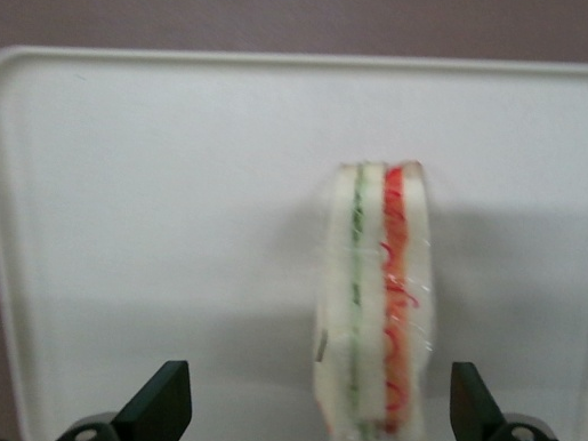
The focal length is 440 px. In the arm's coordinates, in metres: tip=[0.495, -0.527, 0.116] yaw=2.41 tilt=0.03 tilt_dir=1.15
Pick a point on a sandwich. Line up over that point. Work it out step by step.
Sandwich: at (375, 312)
Spot straight below the gripper: (329, 322)
Error right in the picture ≈ 0.021 m
Error up in the picture ≈ 0.005 m
Picture right, in the arm's axes = (cos(yaw), sin(yaw)) = (cos(2.41), sin(2.41)) = (-0.744, 0.668)
Picture up, in the arm's axes = (-sin(yaw), cos(yaw)) = (-0.668, -0.744)
Move = error right * picture right + error up * picture up = 0.021 * (-0.744, 0.668) + 0.005 * (-0.668, -0.744) = (-0.019, 0.010) m
New position = tip + move = (0.495, -0.527) + (-0.019, 0.010) = (0.476, -0.517) m
Length of the move = sqrt((-0.019)^2 + 0.010^2) = 0.021 m
Lined up to begin with (within 0.02 m)? 0.021 >= 0.02, so no
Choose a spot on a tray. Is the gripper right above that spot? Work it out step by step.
Tray: at (161, 209)
Spot straight below the gripper: (329, 322)
Error right in the picture ≈ -0.102 m
Error up in the picture ≈ 0.044 m
Picture right, in the arm's axes = (cos(yaw), sin(yaw)) = (cos(2.41), sin(2.41)) = (-0.744, 0.668)
Picture up, in the arm's axes = (-sin(yaw), cos(yaw)) = (-0.668, -0.744)
Move = error right * picture right + error up * picture up = -0.102 * (-0.744, 0.668) + 0.044 * (-0.668, -0.744) = (0.046, -0.101) m
New position = tip + move = (0.495, -0.527) + (0.046, -0.101) = (0.541, -0.628) m
Length of the move = sqrt(0.046^2 + (-0.101)^2) = 0.111 m
Lined up (within 0.02 m)? 0.111 >= 0.02, so no
